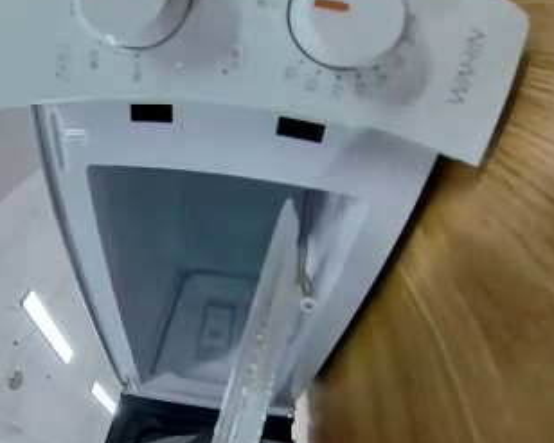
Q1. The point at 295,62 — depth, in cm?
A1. Around 10.8cm.

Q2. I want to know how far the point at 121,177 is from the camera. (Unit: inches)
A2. Its depth is about 8.1in.

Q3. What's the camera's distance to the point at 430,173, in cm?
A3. Depth: 18.1cm.

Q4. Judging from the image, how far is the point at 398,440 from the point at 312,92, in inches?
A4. About 7.7in, straight-line.

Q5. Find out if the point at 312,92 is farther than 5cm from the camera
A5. Yes

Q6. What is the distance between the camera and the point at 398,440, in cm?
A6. The depth is 13.2cm.

